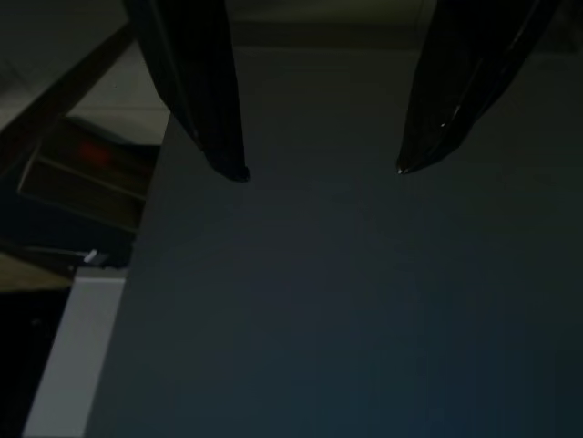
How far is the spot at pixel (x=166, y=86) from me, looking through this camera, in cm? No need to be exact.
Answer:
7
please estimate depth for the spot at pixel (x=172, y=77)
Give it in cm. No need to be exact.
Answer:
7
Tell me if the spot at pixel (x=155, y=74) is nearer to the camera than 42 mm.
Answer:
Nope
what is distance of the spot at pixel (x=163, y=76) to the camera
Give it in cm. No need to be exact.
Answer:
7
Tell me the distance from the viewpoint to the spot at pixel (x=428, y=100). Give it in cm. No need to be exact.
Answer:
9
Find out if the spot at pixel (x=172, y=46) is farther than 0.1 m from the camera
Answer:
Nope
